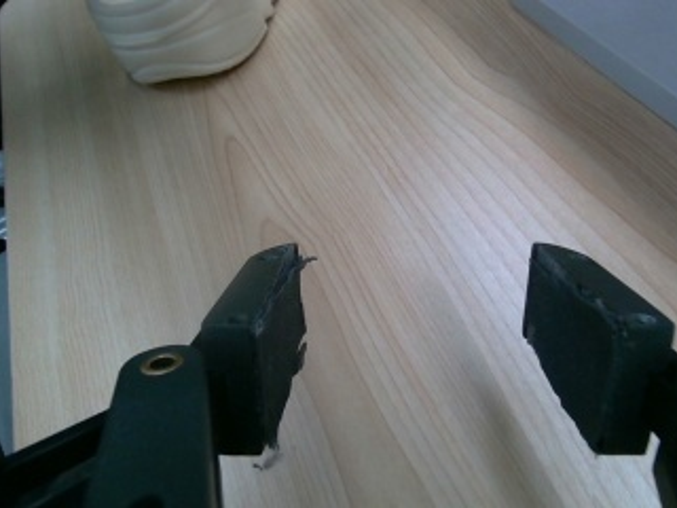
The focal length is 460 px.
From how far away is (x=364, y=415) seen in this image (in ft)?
0.516

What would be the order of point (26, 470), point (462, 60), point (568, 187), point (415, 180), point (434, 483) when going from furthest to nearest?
point (462, 60) > point (415, 180) > point (568, 187) > point (434, 483) > point (26, 470)

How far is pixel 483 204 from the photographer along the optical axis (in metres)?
0.180

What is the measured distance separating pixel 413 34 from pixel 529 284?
18.1cm

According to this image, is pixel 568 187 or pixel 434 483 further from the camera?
pixel 568 187

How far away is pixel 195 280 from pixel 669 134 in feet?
0.669

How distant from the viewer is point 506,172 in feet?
0.603

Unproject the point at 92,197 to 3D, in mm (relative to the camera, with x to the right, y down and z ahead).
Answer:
(-126, -29, 247)

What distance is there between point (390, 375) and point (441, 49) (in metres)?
0.162

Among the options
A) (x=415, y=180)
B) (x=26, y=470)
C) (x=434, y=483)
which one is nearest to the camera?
(x=26, y=470)

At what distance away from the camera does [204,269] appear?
0.673 ft

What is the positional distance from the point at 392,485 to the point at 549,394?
0.191 ft

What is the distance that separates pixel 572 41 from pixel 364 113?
0.330 feet

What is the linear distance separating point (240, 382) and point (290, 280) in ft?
0.075

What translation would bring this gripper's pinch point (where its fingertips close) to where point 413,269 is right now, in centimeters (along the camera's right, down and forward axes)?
(1.1, -0.2, 6.5)

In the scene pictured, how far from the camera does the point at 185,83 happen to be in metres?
0.269

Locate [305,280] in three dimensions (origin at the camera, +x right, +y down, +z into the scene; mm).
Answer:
(-13, 11, 188)

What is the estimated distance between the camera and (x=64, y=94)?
0.297 m

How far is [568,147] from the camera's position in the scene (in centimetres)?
18.1

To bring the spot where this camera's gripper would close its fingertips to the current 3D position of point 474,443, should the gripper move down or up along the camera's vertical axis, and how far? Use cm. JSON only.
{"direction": "down", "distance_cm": 5.2}

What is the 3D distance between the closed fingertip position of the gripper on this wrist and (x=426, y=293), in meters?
0.061

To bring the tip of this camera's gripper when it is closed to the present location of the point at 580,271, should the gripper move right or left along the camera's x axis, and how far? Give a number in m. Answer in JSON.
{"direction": "right", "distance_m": 0.028}

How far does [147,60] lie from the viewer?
25.5 cm

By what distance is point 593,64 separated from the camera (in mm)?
195

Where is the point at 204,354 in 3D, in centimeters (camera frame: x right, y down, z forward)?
(-2.0, 1.6, 7.3)

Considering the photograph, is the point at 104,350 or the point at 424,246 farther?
the point at 104,350

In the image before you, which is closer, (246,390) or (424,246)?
(246,390)
